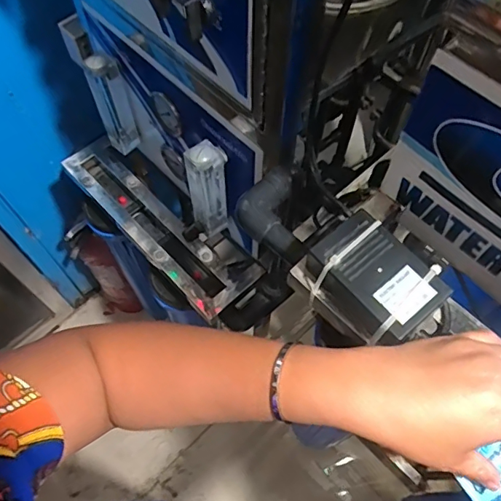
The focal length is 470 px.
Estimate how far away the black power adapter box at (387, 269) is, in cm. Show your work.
Edges: (320, 239), (416, 328)
Real size ~ 10.3 cm
Apparent size = sqrt((416 - 320)**2 + (328 - 239)**2) = 131 px
Depth = focal length * real size / apparent size = 470 * 10.3 / 131 = 37.0 cm
